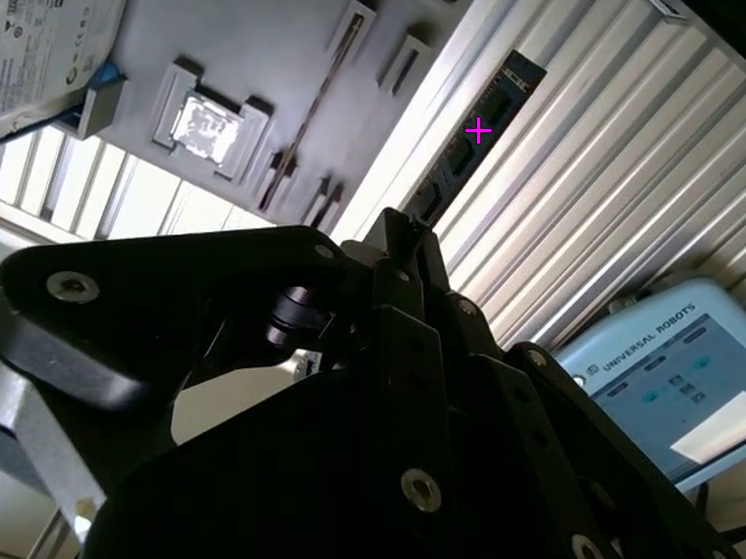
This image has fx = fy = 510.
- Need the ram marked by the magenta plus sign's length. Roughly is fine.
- 0.05 m.
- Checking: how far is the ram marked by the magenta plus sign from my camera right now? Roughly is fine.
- 0.14 m.
